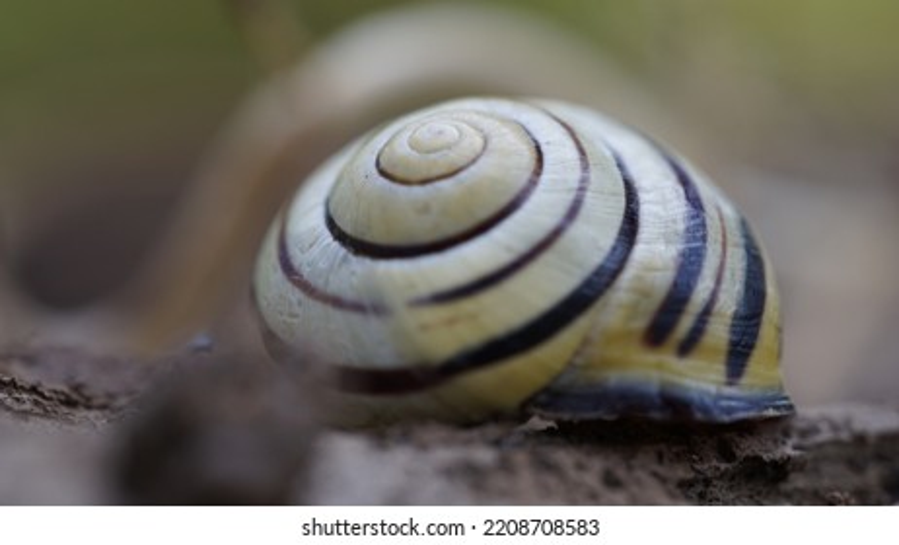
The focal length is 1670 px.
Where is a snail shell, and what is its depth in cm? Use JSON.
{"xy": [524, 275], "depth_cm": 6.4}
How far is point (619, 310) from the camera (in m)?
0.064
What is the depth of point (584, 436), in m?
0.066
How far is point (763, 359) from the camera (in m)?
0.067
